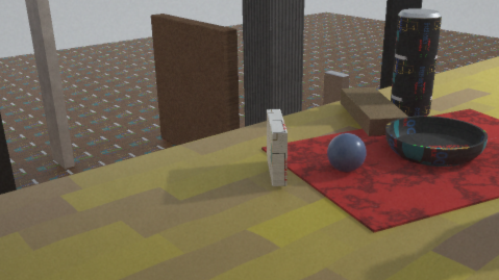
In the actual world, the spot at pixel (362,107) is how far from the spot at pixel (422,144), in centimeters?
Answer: 10.5
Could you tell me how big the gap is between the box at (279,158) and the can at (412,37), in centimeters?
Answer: 20.9
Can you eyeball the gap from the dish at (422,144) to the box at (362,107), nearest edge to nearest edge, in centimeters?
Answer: 0.5
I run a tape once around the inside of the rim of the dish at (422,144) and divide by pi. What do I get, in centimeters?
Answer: 10.3
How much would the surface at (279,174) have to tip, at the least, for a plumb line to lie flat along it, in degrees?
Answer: 0
